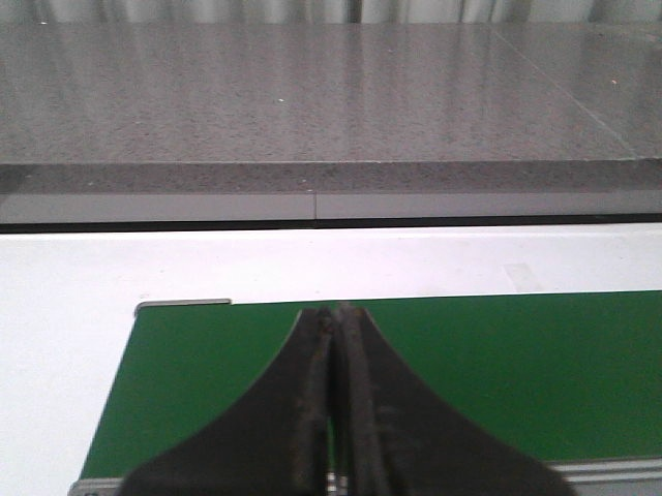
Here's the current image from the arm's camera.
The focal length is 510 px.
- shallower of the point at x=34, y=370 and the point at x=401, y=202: the point at x=34, y=370
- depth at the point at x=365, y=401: 7.6 cm
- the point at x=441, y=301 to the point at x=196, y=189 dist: 31.6 cm
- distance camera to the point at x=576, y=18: 113.5 cm
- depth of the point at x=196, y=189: 59.2 cm
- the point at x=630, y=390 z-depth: 35.9 cm
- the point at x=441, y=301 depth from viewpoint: 43.2 cm
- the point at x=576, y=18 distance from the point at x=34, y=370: 120.9 cm
